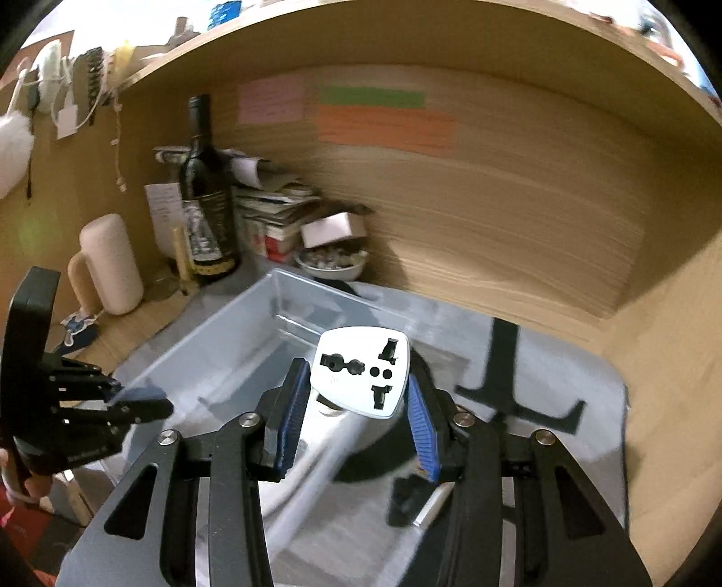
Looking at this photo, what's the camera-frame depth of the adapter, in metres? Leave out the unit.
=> 0.105
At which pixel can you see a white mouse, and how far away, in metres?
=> not visible
